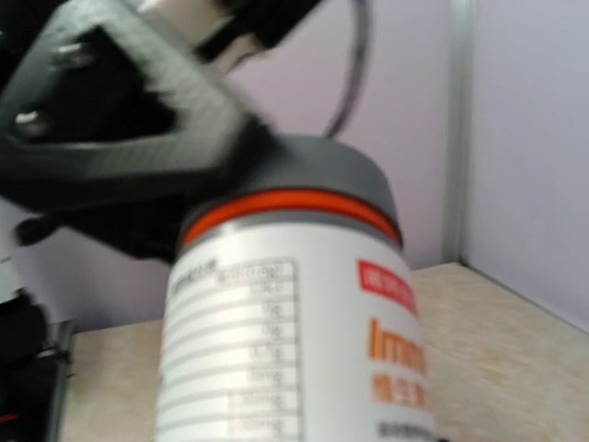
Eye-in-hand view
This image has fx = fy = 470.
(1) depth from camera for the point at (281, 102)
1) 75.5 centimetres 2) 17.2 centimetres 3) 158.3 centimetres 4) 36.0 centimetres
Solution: 1
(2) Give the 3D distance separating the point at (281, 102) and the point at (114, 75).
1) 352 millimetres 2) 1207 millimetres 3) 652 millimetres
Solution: 3
